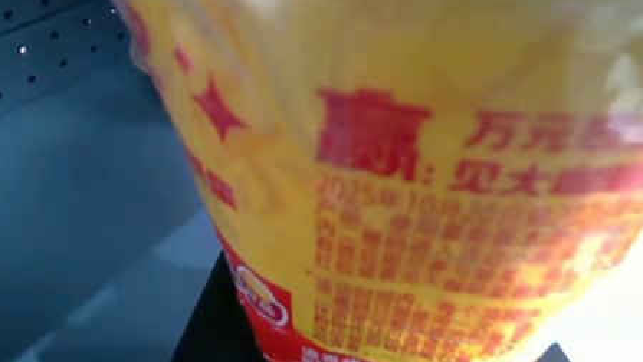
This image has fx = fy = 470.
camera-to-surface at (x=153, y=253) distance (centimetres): 35
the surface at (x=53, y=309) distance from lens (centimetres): 31
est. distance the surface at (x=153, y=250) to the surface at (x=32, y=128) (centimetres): 12
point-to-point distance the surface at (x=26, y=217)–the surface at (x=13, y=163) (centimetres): 4
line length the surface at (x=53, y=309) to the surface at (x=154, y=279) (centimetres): 7
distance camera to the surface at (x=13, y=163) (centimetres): 32
